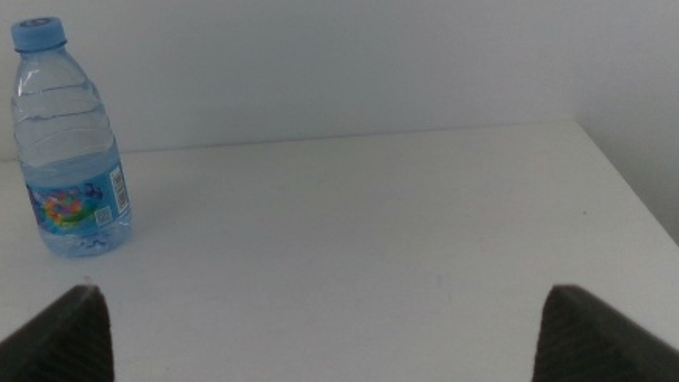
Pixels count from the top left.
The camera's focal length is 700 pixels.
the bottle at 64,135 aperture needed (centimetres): 6
